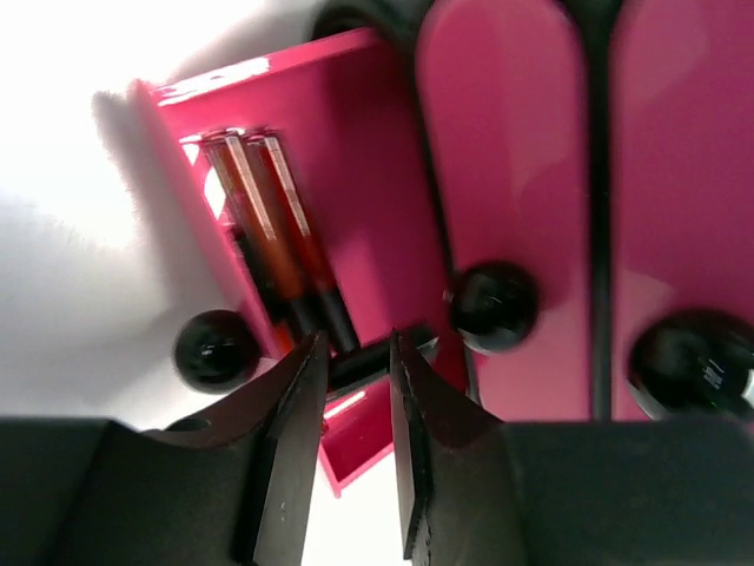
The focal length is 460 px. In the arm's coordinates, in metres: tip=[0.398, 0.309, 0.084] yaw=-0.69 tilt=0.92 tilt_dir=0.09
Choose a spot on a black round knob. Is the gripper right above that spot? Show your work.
Black round knob: at (493, 300)
Spot straight below the gripper: (279, 305)
Error right in the picture: about 0.029 m
Error up in the picture: about 0.015 m
Picture right, in the arm's axes = (cos(yaw), sin(yaw)) = (cos(-0.69), sin(-0.69)) = (0.771, -0.637)
Picture up, in the arm's axes = (-sin(yaw), cos(yaw)) = (0.637, 0.771)
Move = error right * picture right + error up * picture up = 0.029 * (0.771, -0.637) + 0.015 * (0.637, 0.771) = (0.032, -0.007) m
Goal = tip + move = (0.398, 0.309) + (0.032, -0.007) = (0.430, 0.302) m
Length of the move = sqrt(0.032^2 + (-0.007)^2) = 0.033 m
Lined up (within 0.02 m)? 0.033 >= 0.02, so no
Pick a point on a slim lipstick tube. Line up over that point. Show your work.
Slim lipstick tube: at (265, 142)
Spot straight below the gripper: (279, 305)
Error right in the picture: about -0.001 m
Error up in the picture: about 0.061 m
Picture right, in the arm's axes = (cos(yaw), sin(yaw)) = (cos(-0.69), sin(-0.69)) = (0.771, -0.637)
Picture up, in the arm's axes = (-sin(yaw), cos(yaw)) = (0.637, 0.771)
Move = error right * picture right + error up * picture up = -0.001 * (0.771, -0.637) + 0.061 * (0.637, 0.771) = (0.038, 0.048) m
Goal = tip + move = (0.398, 0.309) + (0.038, 0.048) = (0.436, 0.357) m
Length of the move = sqrt(0.038^2 + 0.048^2) = 0.061 m
Lined up to begin with (within 0.02 m)? 0.061 >= 0.02, so no
